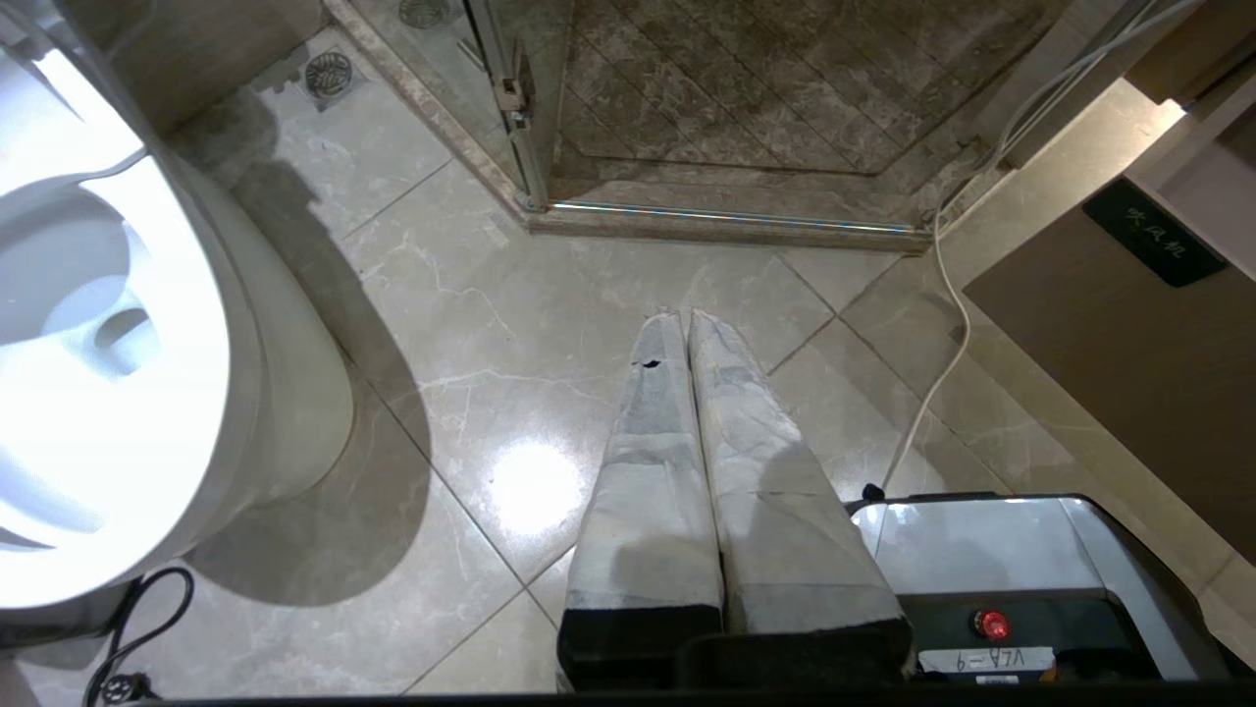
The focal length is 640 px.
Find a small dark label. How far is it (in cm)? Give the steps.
Position in the image: (1123, 209)
Opposite edges: (1136, 256), (1170, 216)
Span in pixels = √((1170 − 1136)² + (256 − 216)²) = 52 px
Actual span ≈ 4.1 cm
Depth = focal length × actual span ÷ span in pixels = 640 × 4.1 ÷ 52 = 50.5 cm
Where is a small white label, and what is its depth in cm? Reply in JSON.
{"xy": [966, 659], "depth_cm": 60.9}
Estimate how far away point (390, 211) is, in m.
1.002
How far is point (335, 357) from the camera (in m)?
0.911
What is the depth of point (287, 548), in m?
0.886
